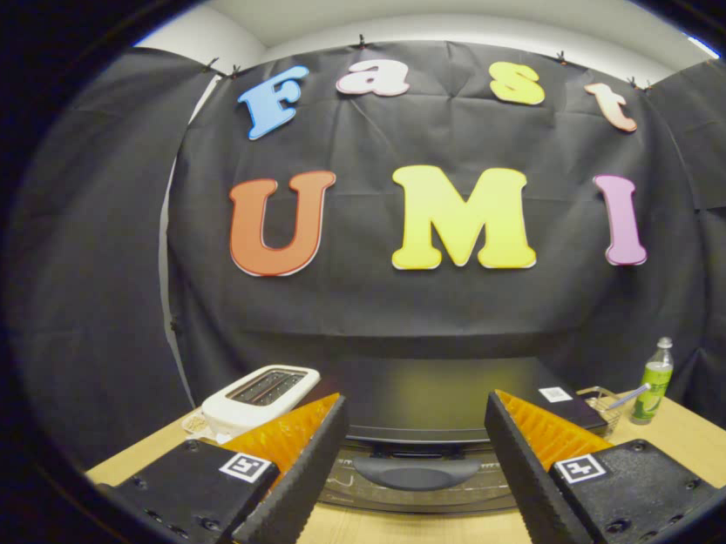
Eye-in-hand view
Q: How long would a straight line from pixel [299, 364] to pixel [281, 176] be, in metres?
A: 0.547 metres
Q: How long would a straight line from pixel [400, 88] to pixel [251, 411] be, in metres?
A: 0.949 metres
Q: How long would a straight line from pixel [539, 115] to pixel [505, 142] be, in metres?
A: 0.203 metres
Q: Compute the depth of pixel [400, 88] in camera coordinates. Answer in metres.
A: 0.670 metres
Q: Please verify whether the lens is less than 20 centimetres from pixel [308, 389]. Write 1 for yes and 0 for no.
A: 0
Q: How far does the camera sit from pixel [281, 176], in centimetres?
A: 69.1 centimetres
